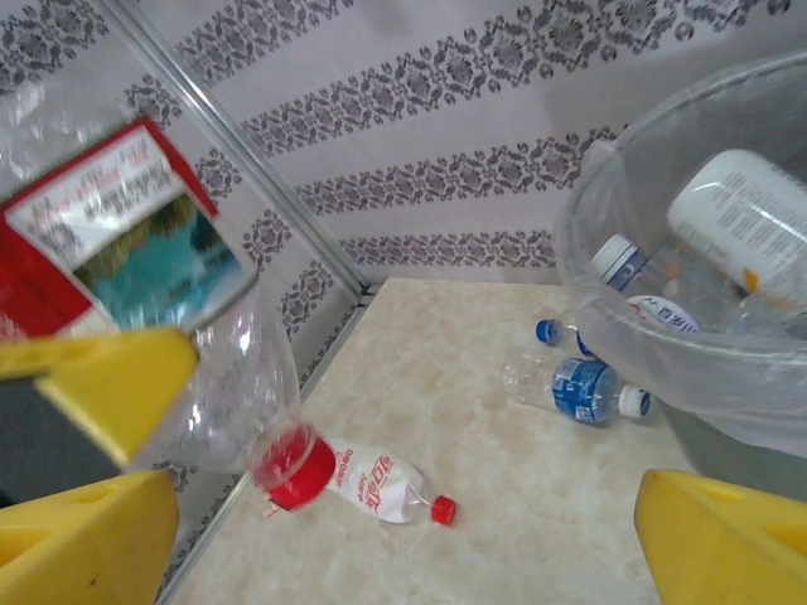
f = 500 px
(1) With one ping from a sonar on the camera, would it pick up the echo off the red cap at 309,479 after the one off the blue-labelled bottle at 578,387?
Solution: No.
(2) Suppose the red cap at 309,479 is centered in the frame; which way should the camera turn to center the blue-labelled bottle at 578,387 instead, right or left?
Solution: Right.
